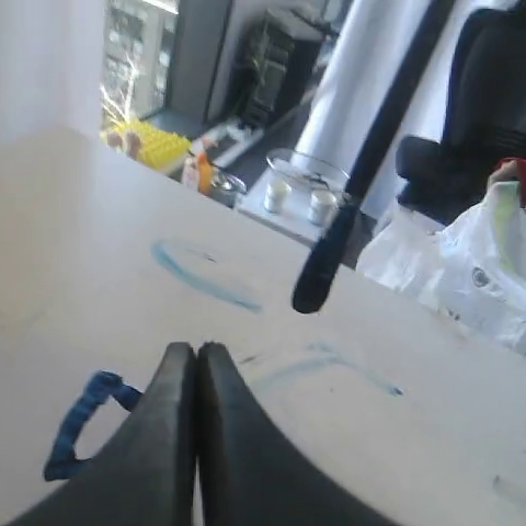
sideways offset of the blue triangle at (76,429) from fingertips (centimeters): left by 10
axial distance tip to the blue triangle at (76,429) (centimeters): 27
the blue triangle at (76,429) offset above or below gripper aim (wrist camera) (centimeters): down by 24
